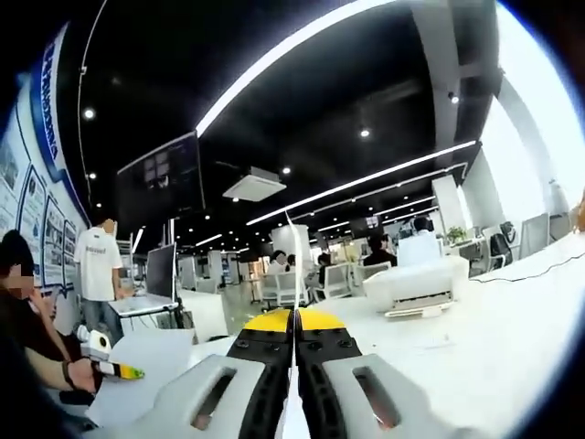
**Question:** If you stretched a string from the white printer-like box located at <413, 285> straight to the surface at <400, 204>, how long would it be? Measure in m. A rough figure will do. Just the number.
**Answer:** 5.5

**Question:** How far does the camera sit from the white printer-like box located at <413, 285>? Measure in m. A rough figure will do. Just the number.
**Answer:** 0.6

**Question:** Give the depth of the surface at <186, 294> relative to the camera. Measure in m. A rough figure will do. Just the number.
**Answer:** 2.1

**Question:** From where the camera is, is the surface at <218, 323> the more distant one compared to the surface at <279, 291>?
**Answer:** nope

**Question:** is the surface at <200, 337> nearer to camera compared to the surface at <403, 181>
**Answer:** yep

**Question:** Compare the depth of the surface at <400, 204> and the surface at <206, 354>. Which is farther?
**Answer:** surface at <400, 204>

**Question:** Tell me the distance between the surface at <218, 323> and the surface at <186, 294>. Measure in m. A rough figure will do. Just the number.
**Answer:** 0.7

